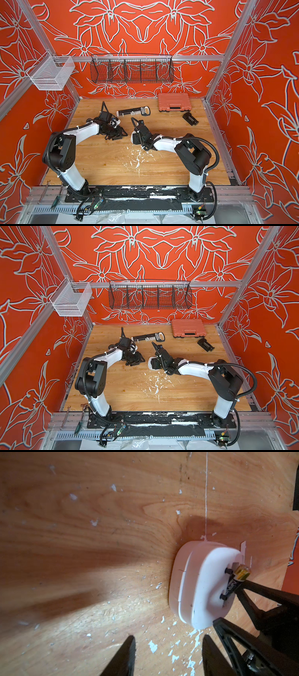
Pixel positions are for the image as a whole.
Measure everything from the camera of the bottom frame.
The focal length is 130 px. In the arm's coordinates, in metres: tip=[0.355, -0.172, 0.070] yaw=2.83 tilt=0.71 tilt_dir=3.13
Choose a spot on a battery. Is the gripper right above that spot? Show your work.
Battery: pixel (233, 583)
Where the gripper would land: (136, 609)
Gap right in the image: about 0.102 m
Gap up in the image: about 0.013 m
Image right, in the arm's axes = (cos(yaw), sin(yaw)) = (cos(2.83), sin(2.83)) = (-0.952, 0.307)
Image up, in the arm's axes = (-sin(yaw), cos(yaw)) = (-0.307, -0.952)
Move = gap right * image right + gap up * image up = 0.102 * (-0.952, 0.307) + 0.013 * (-0.307, -0.952) = (-0.101, 0.019) m
Target = tip + move = (0.355, -0.172) + (-0.101, 0.019) = (0.254, -0.153) m
Length of the move = sqrt((-0.101)^2 + 0.019^2) = 0.103 m
Lined up (within 0.02 m)? 0.103 >= 0.02, so no
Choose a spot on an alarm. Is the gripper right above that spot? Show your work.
Alarm: pixel (198, 583)
Where the gripper would land: (136, 609)
Gap right in the image: about 0.049 m
Gap up in the image: about 0.024 m
Image right, in the arm's axes = (cos(yaw), sin(yaw)) = (cos(2.83), sin(2.83)) = (-0.952, 0.307)
Image up, in the arm's axes = (-sin(yaw), cos(yaw)) = (-0.307, -0.952)
Move = gap right * image right + gap up * image up = 0.049 * (-0.952, 0.307) + 0.024 * (-0.307, -0.952) = (-0.054, -0.008) m
Target = tip + move = (0.355, -0.172) + (-0.054, -0.008) = (0.301, -0.180) m
Length of the move = sqrt((-0.054)^2 + (-0.008)^2) = 0.055 m
Lined up (within 0.02 m)? 0.055 >= 0.02, so no
